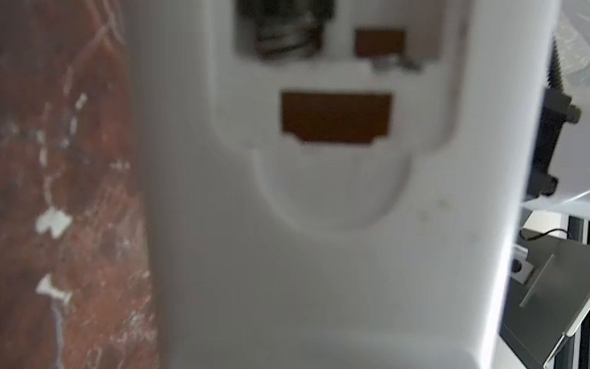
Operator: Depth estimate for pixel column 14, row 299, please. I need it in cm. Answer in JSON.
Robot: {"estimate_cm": 8.2}
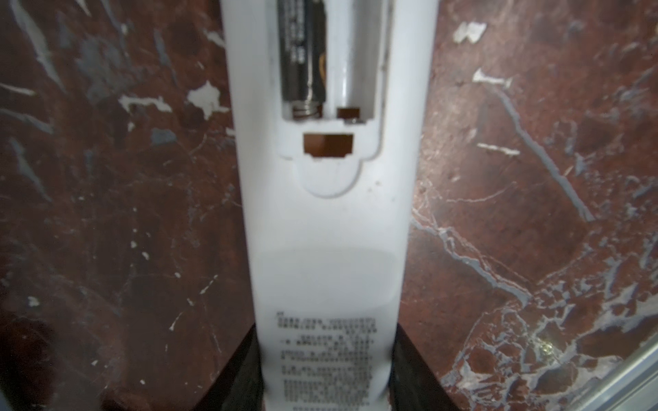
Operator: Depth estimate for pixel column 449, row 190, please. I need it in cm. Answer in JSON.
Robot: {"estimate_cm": 8.5}
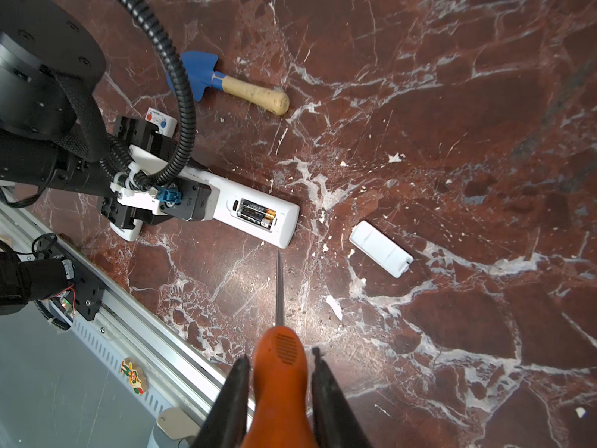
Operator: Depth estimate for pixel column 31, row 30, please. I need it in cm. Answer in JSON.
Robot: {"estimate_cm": 12.9}
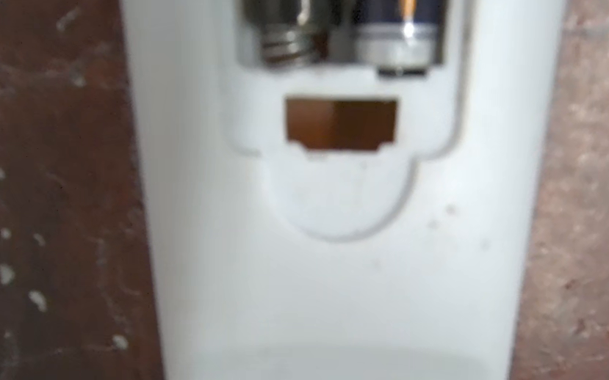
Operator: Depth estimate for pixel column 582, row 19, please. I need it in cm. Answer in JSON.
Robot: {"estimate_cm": 6.7}
